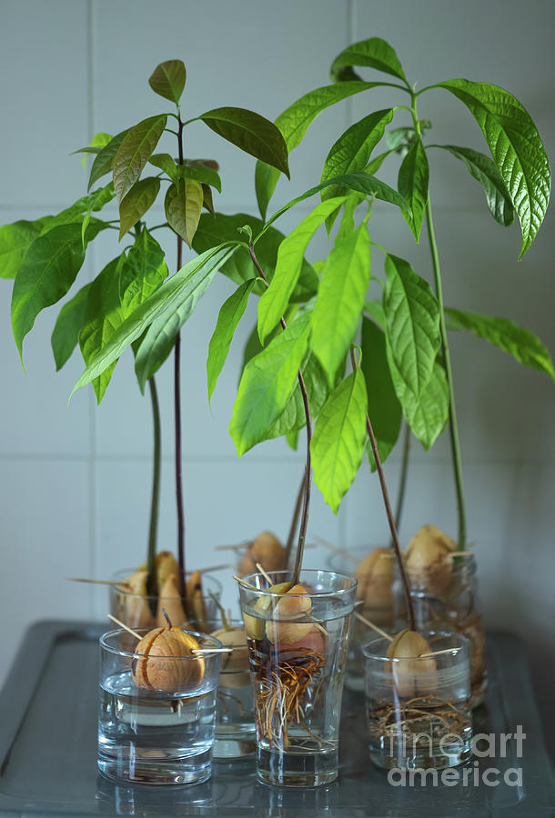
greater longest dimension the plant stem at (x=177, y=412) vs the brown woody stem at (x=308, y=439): the plant stem
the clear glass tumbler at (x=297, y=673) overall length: 13.6 cm
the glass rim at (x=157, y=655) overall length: 8.1 cm
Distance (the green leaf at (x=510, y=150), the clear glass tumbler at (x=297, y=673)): 35.3 cm
